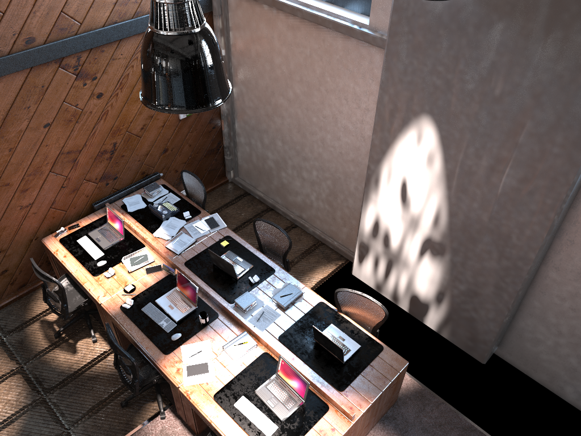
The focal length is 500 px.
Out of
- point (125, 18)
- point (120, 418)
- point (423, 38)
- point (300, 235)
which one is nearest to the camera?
point (423, 38)

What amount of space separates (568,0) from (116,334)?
5.16 metres

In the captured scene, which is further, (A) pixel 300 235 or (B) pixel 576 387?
(A) pixel 300 235

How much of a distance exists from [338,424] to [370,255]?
223cm

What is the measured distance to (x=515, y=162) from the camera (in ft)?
13.7

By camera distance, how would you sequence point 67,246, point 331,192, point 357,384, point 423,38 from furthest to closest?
point 331,192 > point 67,246 > point 357,384 > point 423,38

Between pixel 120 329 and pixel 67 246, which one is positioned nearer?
pixel 120 329

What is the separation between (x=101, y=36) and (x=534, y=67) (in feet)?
14.1

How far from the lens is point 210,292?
538cm

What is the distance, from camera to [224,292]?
5.49 m

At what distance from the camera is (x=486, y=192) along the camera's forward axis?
14.8ft

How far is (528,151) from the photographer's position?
159 inches

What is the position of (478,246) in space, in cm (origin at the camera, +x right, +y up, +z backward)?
(182, -28, -486)

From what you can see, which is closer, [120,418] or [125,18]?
[120,418]

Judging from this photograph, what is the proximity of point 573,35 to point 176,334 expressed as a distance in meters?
4.22

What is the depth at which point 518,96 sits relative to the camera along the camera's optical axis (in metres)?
3.88

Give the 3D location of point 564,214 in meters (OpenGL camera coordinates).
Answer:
(2.34, 0.03, -4.29)

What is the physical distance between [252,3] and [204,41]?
4142mm

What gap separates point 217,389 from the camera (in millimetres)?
4641

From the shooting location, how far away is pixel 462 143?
4436mm

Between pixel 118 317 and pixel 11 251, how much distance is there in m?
1.81

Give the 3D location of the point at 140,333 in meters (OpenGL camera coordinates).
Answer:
(-1.51, -1.17, -5.08)

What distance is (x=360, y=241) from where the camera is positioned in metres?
6.11
